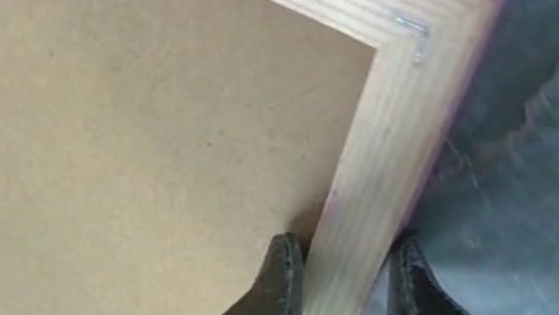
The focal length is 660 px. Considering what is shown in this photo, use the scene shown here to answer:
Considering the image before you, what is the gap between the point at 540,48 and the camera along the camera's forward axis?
11.8 cm

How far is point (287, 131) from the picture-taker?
144 mm

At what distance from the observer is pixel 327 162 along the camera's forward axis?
14.2 cm

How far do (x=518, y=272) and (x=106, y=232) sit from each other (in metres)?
0.111

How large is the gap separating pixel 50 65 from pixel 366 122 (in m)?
0.085

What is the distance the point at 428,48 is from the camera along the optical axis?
0.117 m

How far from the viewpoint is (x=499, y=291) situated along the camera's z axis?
0.142 meters

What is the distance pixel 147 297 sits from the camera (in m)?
0.191

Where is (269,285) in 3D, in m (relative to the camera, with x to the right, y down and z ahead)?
(-0.001, 0.022, 0.110)

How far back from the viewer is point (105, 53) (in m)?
0.159

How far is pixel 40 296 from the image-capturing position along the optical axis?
0.701 feet

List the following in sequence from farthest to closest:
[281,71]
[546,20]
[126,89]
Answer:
[126,89], [281,71], [546,20]

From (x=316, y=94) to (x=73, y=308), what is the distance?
118 mm

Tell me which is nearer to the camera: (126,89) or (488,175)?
(488,175)

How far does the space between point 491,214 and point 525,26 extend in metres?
0.041

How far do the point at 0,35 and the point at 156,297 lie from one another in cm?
8.0

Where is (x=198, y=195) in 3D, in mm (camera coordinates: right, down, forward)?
(-19, 9, 164)

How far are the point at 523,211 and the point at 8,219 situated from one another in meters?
0.150

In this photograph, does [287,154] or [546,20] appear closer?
[546,20]

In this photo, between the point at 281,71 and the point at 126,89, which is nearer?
the point at 281,71

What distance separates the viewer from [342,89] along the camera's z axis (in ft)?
0.437

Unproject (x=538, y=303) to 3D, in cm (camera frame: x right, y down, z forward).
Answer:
(5.8, 3.3, 13.9)

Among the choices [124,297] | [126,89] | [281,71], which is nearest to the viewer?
[281,71]
